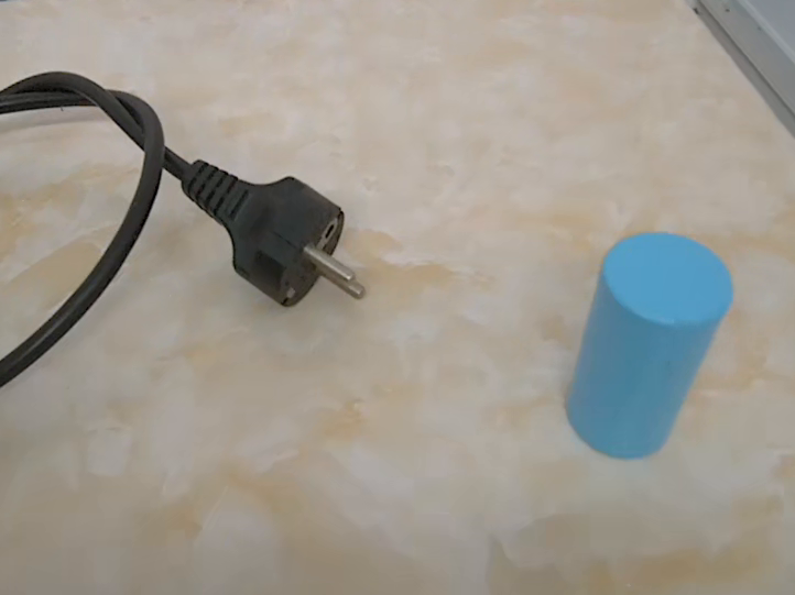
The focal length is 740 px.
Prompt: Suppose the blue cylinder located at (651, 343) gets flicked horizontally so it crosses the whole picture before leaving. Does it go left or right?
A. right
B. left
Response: B

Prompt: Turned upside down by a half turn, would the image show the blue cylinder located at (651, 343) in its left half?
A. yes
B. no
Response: A

